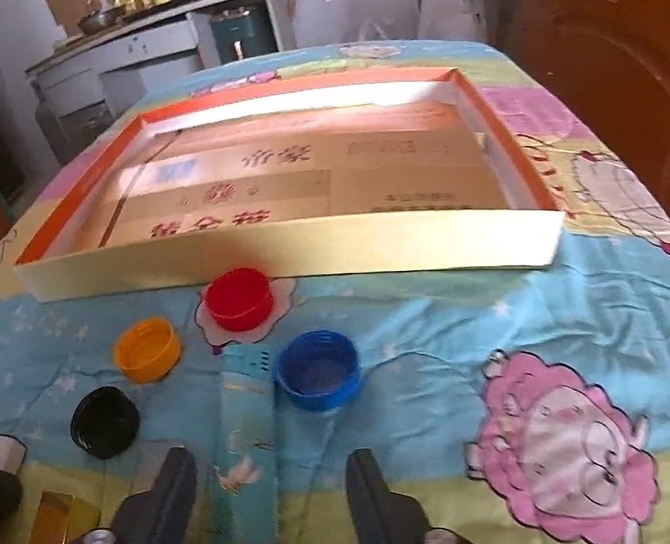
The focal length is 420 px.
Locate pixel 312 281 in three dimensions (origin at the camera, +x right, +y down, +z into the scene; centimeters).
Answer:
(-1.0, 0.4, 19.8)

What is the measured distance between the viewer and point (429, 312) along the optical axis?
0.17m

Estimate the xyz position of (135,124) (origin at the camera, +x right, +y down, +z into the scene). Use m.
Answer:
(-0.183, -0.150, 0.356)

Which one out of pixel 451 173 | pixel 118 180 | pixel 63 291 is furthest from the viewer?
pixel 118 180

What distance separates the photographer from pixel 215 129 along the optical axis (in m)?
0.36

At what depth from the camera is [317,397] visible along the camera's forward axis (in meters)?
0.14

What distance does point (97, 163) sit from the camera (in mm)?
298

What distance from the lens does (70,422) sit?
155 millimetres

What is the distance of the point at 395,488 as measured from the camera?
0.12 meters

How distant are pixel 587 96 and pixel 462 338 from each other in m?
0.78

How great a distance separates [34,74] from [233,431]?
2.18 metres

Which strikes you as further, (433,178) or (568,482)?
(433,178)

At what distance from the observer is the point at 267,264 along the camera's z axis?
0.649 feet

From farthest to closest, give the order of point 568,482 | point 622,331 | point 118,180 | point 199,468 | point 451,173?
point 118,180 → point 451,173 → point 622,331 → point 199,468 → point 568,482

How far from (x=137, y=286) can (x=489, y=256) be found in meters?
0.18

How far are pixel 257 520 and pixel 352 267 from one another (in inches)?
4.71

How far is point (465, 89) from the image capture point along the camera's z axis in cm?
31.1

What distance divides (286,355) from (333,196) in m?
0.12

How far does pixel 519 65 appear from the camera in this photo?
132.0 centimetres

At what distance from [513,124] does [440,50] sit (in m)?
0.29

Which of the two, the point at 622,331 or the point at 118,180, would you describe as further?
the point at 118,180

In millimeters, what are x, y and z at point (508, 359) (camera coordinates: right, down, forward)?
(69, 32, 154)
